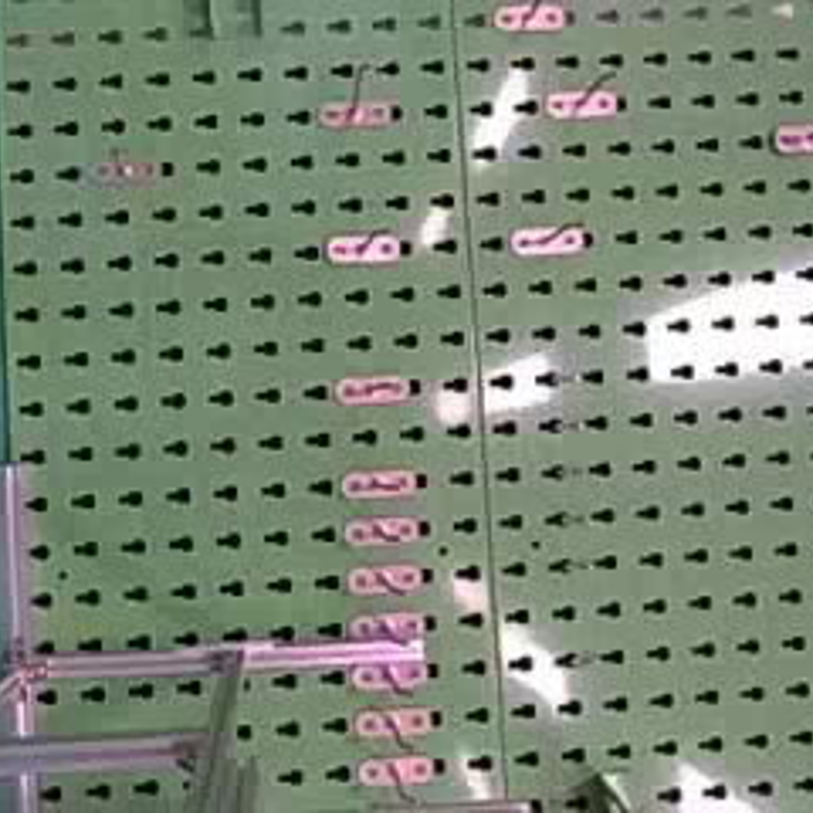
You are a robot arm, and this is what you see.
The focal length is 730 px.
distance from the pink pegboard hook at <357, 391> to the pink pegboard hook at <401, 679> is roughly 299mm
